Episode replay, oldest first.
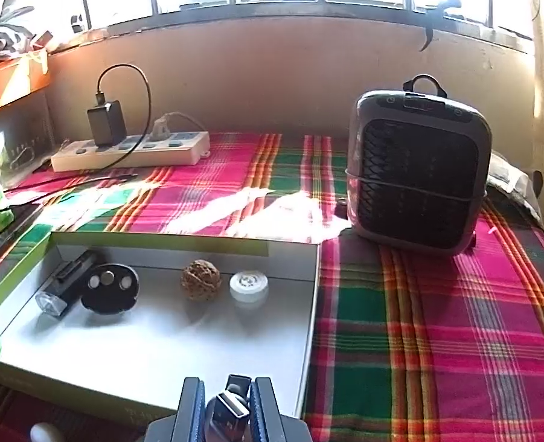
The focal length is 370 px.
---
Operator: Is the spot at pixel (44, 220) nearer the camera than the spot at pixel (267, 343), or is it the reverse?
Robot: The spot at pixel (267, 343) is nearer.
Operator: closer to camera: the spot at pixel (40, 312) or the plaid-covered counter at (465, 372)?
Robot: The nearer one is the plaid-covered counter at (465, 372).
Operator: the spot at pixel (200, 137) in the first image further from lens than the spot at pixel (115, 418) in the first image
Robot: Yes.
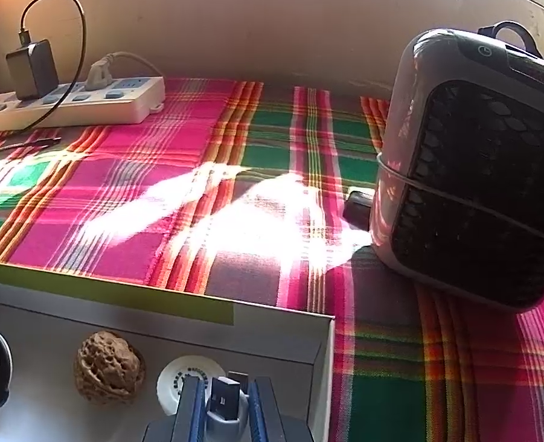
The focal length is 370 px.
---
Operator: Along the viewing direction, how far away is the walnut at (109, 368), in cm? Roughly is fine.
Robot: It's about 12 cm away.
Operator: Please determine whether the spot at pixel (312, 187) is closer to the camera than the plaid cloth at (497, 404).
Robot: No.
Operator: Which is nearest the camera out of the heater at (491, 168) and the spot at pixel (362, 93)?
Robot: The heater at (491, 168) is the nearer one.
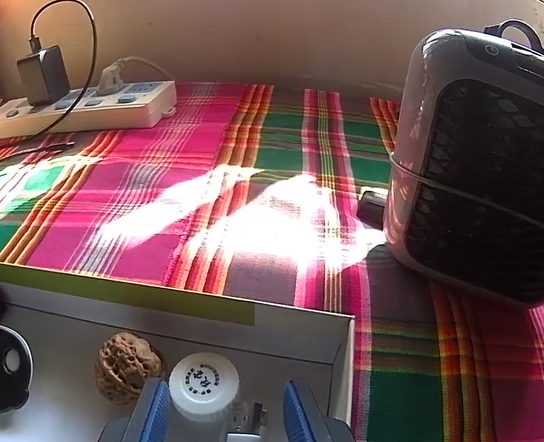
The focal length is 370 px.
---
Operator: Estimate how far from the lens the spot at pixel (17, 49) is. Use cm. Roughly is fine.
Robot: It's 45 cm away.
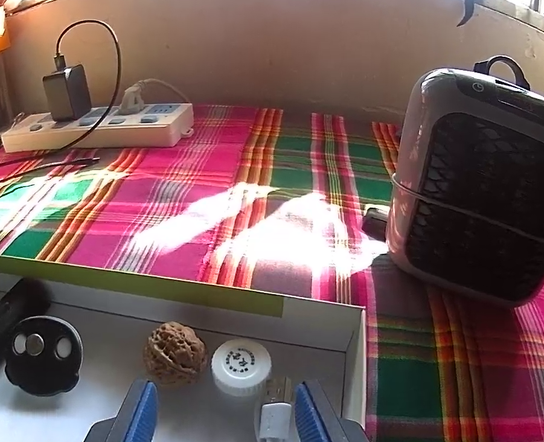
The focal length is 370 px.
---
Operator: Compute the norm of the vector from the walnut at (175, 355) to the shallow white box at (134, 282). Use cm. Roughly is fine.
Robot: Best guess: 5 cm.
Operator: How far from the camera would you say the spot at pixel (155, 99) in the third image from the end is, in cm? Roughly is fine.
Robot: I'd estimate 36 cm.
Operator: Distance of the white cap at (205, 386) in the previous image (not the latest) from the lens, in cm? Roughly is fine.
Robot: About 12 cm.
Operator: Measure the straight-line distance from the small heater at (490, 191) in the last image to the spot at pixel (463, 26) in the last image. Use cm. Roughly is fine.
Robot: It's about 36 cm.
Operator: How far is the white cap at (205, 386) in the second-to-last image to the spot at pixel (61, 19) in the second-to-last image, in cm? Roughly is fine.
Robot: Roughly 55 cm in a straight line.
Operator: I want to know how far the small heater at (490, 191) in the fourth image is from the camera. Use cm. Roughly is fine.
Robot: About 17 cm.
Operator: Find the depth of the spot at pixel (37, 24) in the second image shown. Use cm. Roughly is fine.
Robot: The spot at pixel (37, 24) in the second image shown sits about 42 cm away.
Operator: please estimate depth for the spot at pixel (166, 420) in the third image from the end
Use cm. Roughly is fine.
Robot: Roughly 9 cm from the viewpoint.
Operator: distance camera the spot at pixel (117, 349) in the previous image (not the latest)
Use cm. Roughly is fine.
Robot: Maybe 12 cm.
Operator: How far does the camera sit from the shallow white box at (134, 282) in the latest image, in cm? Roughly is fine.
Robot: Roughly 18 cm from the viewpoint.
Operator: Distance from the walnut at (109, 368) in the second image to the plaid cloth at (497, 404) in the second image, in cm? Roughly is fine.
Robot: Approximately 18 cm.
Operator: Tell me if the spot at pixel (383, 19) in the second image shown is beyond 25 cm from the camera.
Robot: Yes.
